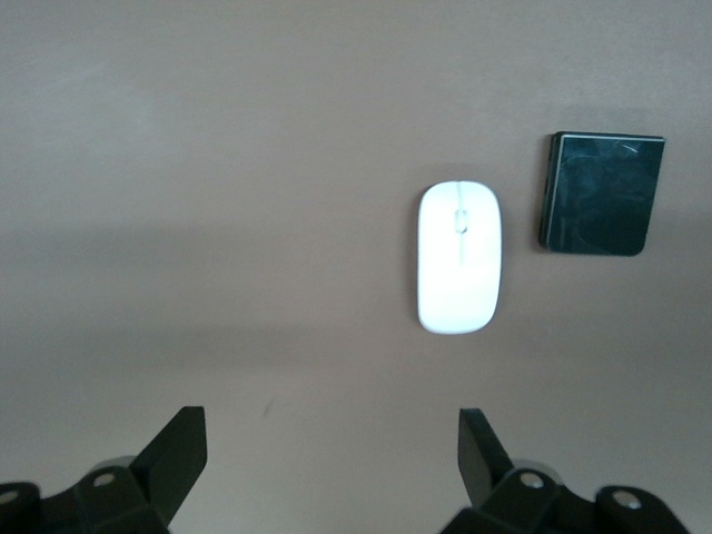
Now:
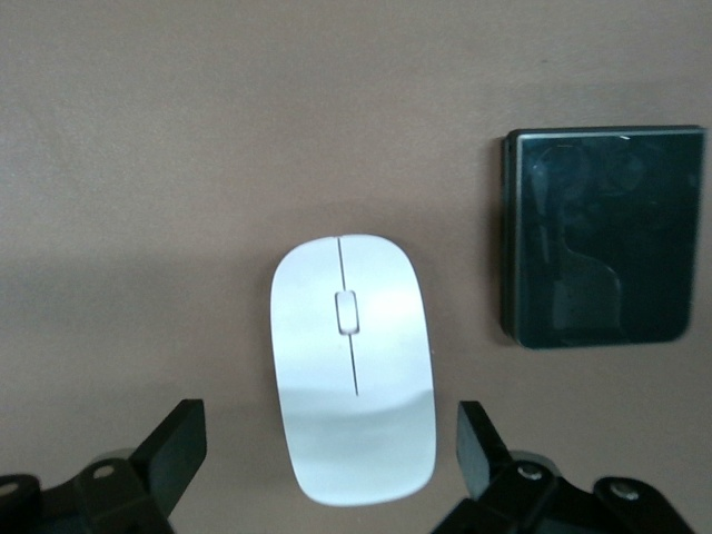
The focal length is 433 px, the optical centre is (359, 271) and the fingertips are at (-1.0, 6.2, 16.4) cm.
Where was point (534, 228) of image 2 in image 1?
[564, 187]
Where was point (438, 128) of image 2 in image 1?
[517, 126]
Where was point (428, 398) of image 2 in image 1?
[499, 271]
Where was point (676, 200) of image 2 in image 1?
[645, 178]
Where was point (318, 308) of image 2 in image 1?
[445, 217]
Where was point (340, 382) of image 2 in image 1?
[452, 257]
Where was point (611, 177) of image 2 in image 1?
[610, 162]
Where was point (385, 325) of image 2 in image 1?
[479, 230]
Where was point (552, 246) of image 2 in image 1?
[573, 198]
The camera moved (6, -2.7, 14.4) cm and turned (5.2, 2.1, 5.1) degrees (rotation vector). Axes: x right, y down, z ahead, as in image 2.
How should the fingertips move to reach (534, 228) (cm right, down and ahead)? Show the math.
Same point in image 1: (564, 187)
Lens distortion: small, but the shift is too small to rely on once the turn is undone
Depth by eye ≈ 16.0 cm
Right of the camera = (x - centre x) * depth / focal length = (534 - 359) * 16.0 / 433 = 6.5 cm
Down from the camera = (y - centre y) * depth / focal length = (228 - 271) * 16.0 / 433 = -1.6 cm
Offset = (right, down, depth) - fingertips = (6.5, -1.6, 16.0) - (-1.0, 6.2, 16.4) = (7.5, -7.8, -0.4) cm
Would the fingertips close on that exact spot? no
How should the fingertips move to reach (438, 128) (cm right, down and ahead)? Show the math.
Same point in image 1: (517, 126)
Lens distortion: small
With the camera's turn undone = (517, 126) rotated by (-5.2, -2.1, -5.1) degrees = (484, 158)
Disparity in x = 484 - 438 = 46 px
Pixels from centre = 484 - 359 = 125 px
Depth = (focal length * move right - pixels from centre * move ahead) / disparity = (433 * 6 - 125 * 14.4) / 46 = (2598 - 1800) / 46 = 798 / 46 = 17.3 cm
Right of the camera = (x - centre x) * depth / focal length = (438 - 359) * 17.3 / 433 = 3.2 cm
Down from the camera = (y - centre y) * depth / focal length = (128 - 271) * 17.3 / 433 = -5.7 cm
Offset = (right, down, depth) - fingertips = (3.2, -5.7, 17.3) - (-1.0, 6.2, 16.4) = (4.2, -11.9, 0.9) cm
Would the fingertips close on that exact spot? no
